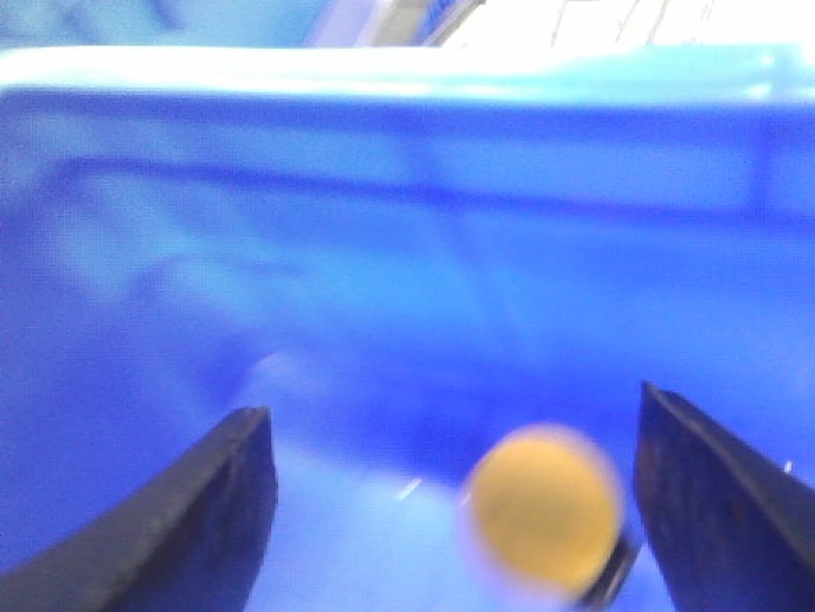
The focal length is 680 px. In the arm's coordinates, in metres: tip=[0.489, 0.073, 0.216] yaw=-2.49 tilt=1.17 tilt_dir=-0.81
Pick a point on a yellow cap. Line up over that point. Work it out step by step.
Yellow cap: pixel (543, 493)
Spot straight below the gripper: (518, 566)
Gap right in the picture ≈ 0.008 m
Gap up in the picture ≈ 0.015 m
Picture right, in the arm's axes = (cos(yaw), sin(yaw)) = (cos(-2.49), sin(-2.49)) = (-0.795, -0.606)
Picture up, in the arm's axes = (-sin(yaw), cos(yaw)) = (0.606, -0.795)
Move = gap right × picture right + gap up × picture up = 0.008 × (-0.795, -0.606) + 0.015 × (0.606, -0.795) = (0.003, -0.017) m
Goal = tip + move = (0.489, 0.073) + (0.003, -0.017) = (0.492, 0.056) m
Distance to move = √(0.003² + (-0.017)²) = 0.017 m
Lined up before the move (within 0.02 m)? 0.017 < 0.02, so yes
